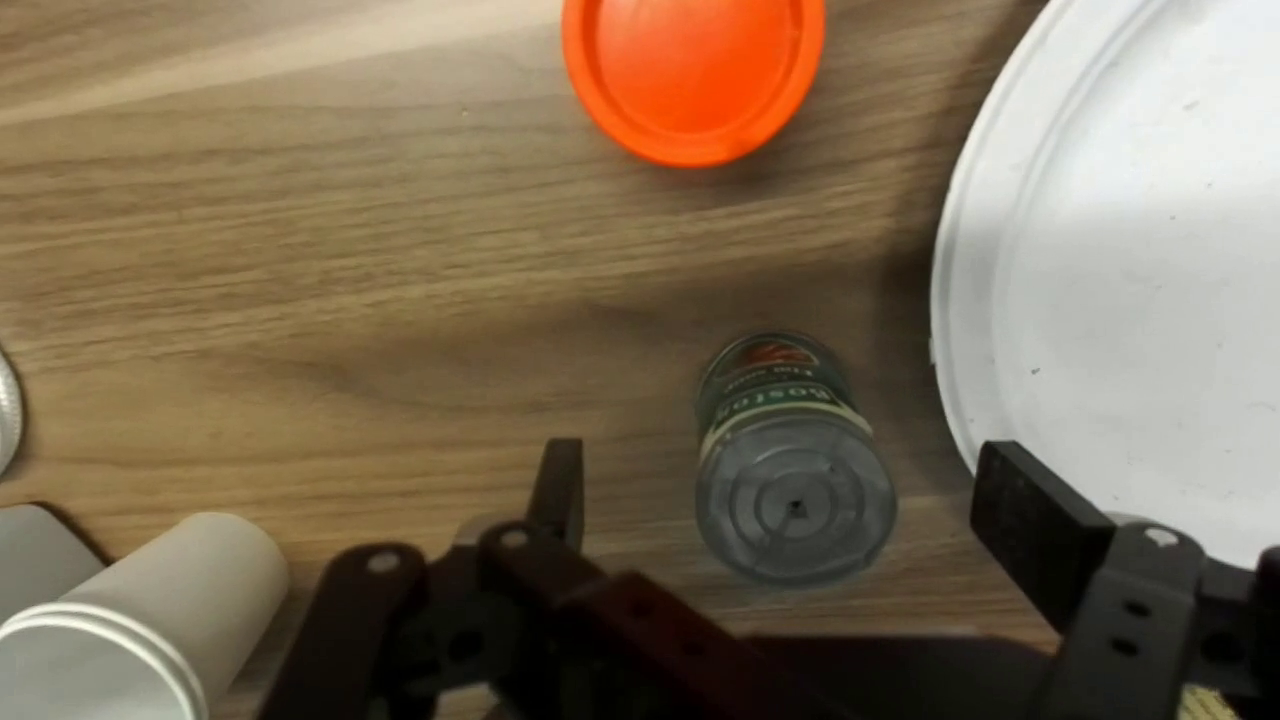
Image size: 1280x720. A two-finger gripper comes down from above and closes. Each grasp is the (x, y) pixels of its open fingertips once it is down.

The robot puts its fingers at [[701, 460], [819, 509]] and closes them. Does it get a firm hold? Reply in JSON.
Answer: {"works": false, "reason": "too_narrow"}

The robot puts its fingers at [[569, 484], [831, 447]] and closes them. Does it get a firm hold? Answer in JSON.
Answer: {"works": false, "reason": "finger_hits_object"}

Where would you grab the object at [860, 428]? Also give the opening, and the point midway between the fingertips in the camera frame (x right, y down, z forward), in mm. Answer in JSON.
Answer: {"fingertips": [[655, 471], [917, 423]], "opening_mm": 64, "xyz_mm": [34, 20, 178]}

